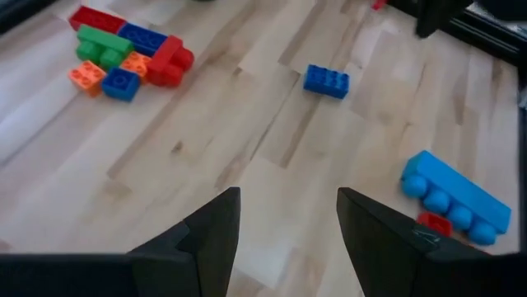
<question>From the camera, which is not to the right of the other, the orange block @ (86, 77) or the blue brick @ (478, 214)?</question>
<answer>The orange block</answer>
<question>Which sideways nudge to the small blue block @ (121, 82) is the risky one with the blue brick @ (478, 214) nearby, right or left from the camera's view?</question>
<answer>Right</answer>
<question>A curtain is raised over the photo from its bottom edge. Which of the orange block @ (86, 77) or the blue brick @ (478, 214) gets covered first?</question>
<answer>The blue brick</answer>
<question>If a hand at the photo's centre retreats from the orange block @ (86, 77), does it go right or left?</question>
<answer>Right</answer>
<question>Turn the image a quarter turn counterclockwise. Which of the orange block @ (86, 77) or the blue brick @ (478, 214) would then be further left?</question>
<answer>The orange block</answer>
